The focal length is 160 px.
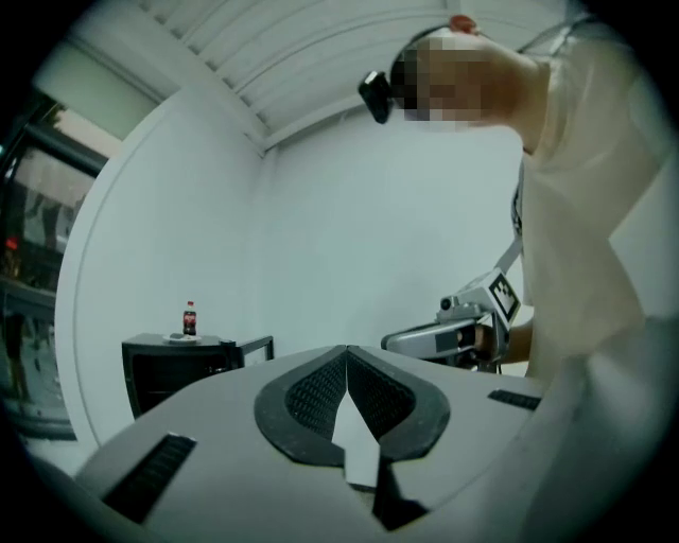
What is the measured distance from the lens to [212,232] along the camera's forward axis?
0.84 meters

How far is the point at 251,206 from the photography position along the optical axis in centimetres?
114.3

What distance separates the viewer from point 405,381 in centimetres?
6.1

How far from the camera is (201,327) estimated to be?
69.5 cm

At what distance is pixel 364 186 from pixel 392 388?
0.99m

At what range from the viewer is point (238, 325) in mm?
904

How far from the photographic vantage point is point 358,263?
0.78 m

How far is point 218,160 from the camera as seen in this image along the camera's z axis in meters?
0.85

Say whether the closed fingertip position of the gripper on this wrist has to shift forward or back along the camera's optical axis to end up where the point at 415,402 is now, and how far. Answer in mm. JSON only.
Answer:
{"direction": "back", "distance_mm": 63}

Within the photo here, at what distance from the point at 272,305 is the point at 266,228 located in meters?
0.54

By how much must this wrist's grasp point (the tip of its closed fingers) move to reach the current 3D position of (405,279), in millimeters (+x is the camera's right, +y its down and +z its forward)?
(274, -15, 574)

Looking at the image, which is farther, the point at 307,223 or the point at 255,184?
the point at 255,184

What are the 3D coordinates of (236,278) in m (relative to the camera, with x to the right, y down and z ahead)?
(-0.716, 0.051, 0.968)

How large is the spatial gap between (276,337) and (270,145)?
1.71m

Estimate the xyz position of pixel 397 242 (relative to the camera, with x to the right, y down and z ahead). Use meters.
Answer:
(0.262, -0.136, 0.736)

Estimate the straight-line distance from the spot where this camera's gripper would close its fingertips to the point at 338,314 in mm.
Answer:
655

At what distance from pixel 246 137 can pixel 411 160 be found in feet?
4.72

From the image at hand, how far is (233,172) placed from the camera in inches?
39.04

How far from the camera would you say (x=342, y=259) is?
2.651 ft

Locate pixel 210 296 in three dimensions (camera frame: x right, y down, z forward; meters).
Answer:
(-0.773, 0.151, 0.784)

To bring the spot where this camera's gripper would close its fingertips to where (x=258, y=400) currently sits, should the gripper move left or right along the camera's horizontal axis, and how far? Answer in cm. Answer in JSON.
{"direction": "left", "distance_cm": 4.0}

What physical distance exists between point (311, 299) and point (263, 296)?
1.102 ft

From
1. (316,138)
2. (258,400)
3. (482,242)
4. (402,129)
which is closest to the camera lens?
(258,400)

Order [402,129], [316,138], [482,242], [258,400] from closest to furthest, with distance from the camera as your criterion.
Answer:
1. [258,400]
2. [482,242]
3. [402,129]
4. [316,138]

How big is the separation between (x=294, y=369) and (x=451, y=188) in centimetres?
99.4

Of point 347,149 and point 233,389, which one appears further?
point 347,149
